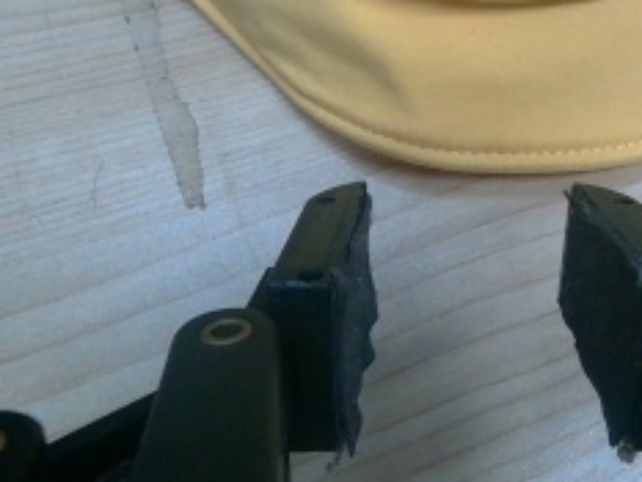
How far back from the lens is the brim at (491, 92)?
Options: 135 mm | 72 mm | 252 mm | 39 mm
135 mm
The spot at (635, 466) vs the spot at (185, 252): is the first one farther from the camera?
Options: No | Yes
No
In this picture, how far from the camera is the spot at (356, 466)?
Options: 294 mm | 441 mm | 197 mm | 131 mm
131 mm
